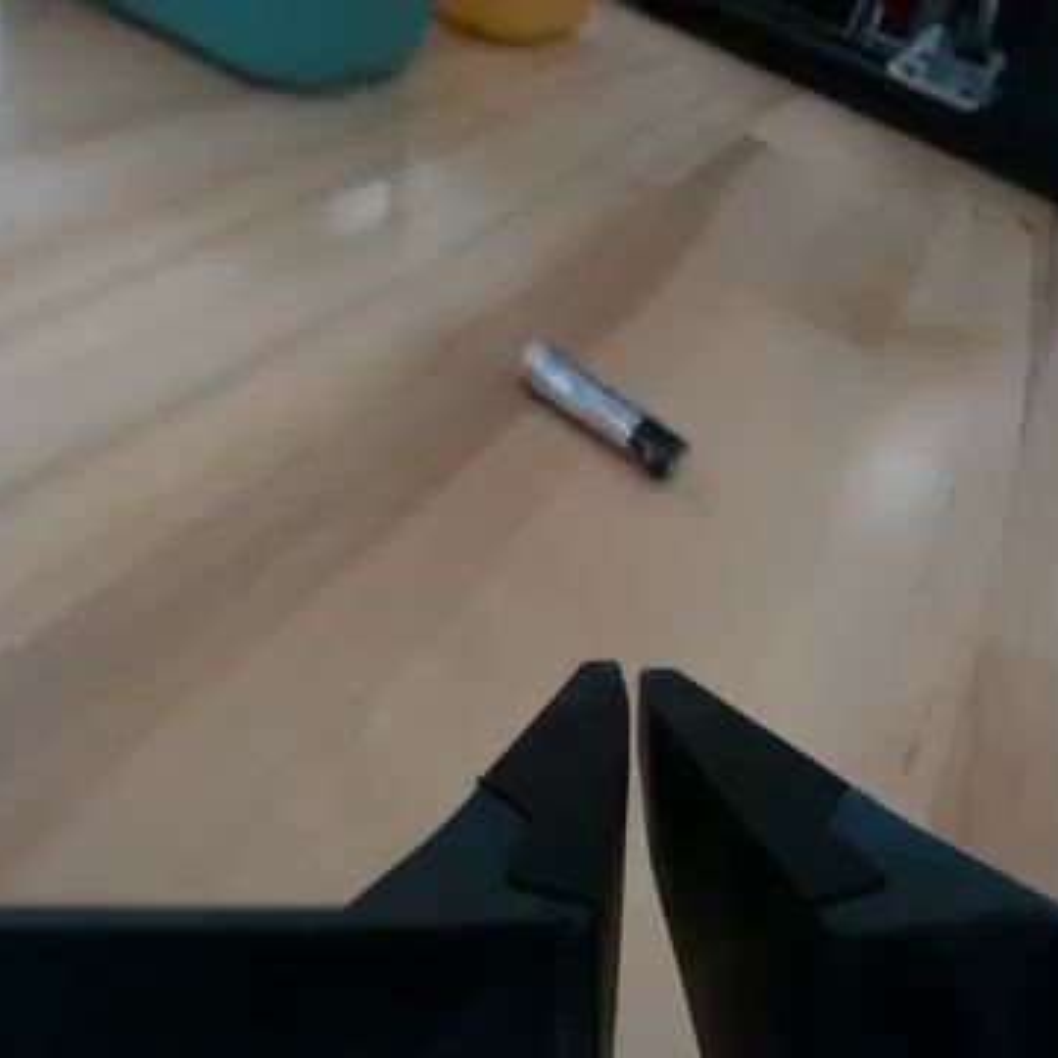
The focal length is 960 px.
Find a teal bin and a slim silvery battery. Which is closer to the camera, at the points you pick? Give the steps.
Teal bin: pixel (292, 42), depth ≈ 29.3 cm
Slim silvery battery: pixel (595, 407), depth ≈ 21.5 cm
Depths: 21.5 < 29.3
Closer: slim silvery battery
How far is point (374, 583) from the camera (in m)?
0.168
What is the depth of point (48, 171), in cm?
23.6
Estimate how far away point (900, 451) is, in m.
0.255
